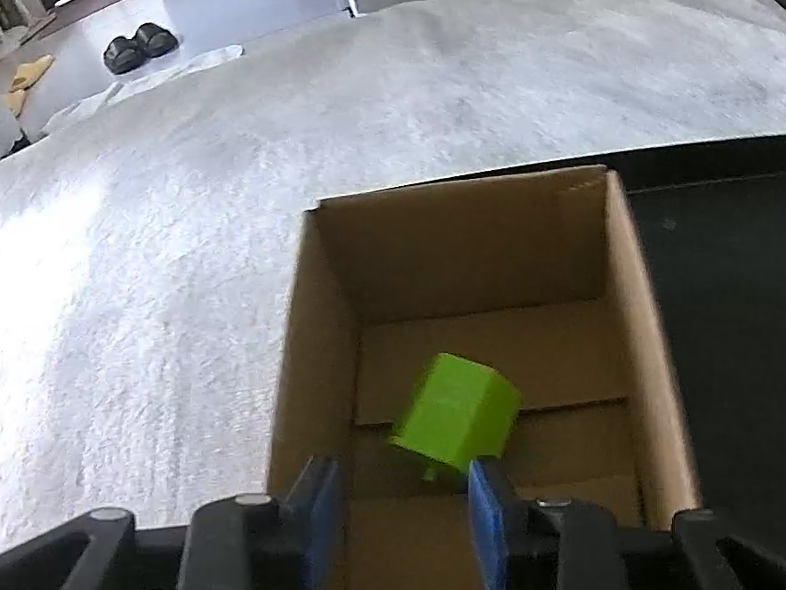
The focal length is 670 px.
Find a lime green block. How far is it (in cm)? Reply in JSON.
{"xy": [464, 408], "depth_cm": 27.8}
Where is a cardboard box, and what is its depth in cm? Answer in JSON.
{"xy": [524, 276], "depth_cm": 33.8}
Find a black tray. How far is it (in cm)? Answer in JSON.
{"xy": [775, 244], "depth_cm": 35.2}
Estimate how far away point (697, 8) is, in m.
0.534
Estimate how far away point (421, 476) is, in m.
0.310
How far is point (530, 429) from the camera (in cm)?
31.4
